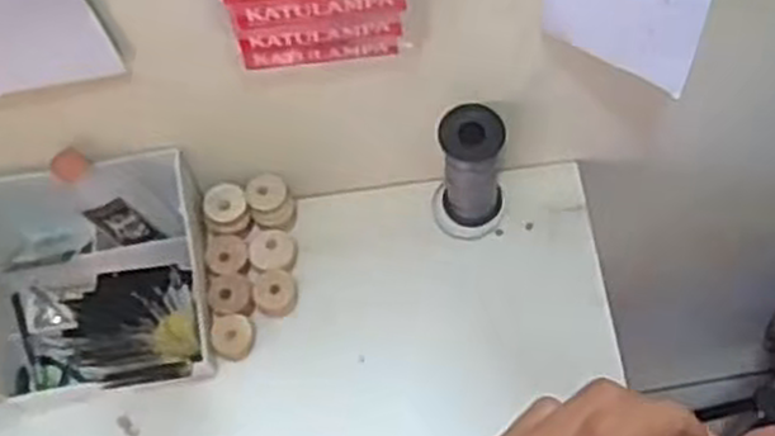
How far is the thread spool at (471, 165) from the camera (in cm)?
76.0
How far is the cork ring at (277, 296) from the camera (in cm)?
75.1
